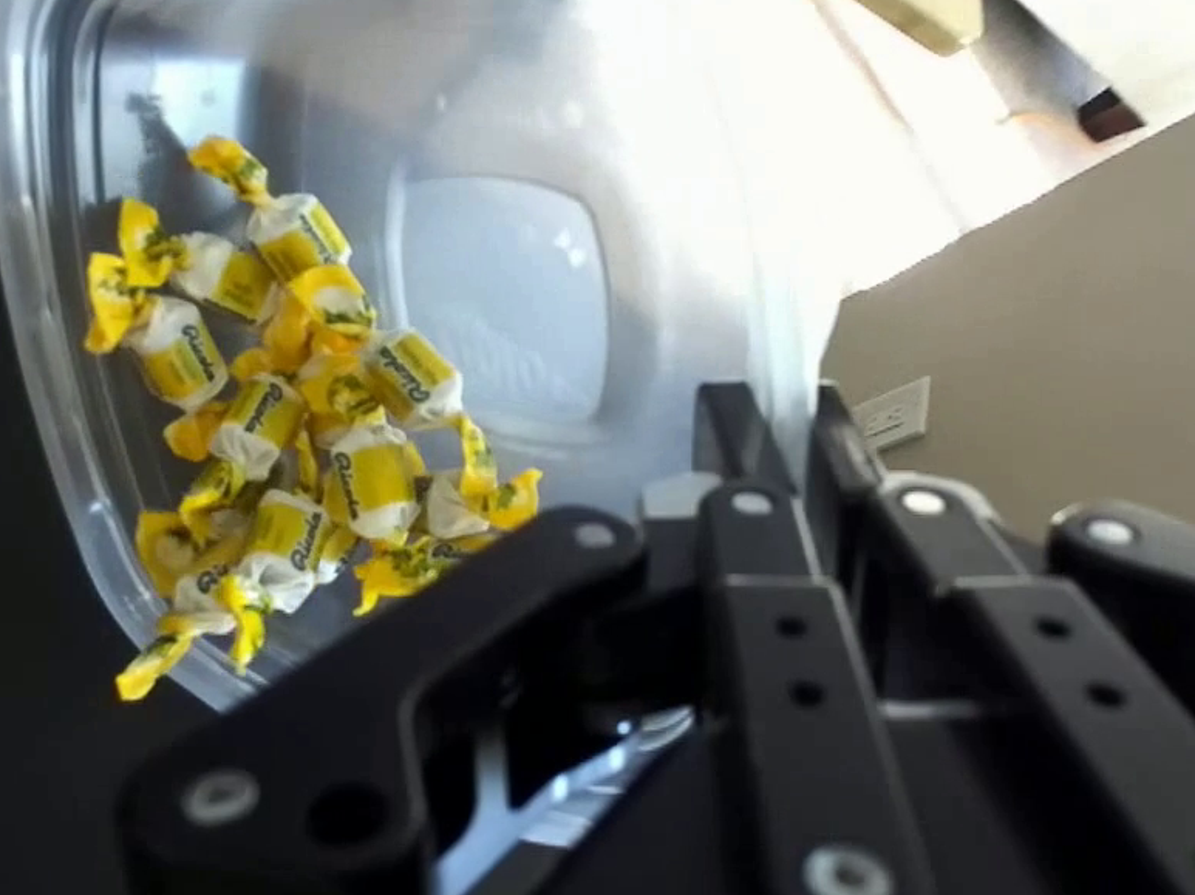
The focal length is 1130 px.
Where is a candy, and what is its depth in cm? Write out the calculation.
Location: (413, 376)
Endpoints: (371, 337), (448, 418)
Span in pixels = √((448 − 371)² + (418 − 337)²) = 112 px
Real span ≈ 2.0 cm
Distance = focal length × real span ÷ span in pixels = 1130 × 2.0 ÷ 112 = 20.2 cm
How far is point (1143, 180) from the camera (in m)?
1.106
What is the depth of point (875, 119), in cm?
203.0
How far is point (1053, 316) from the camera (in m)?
1.135
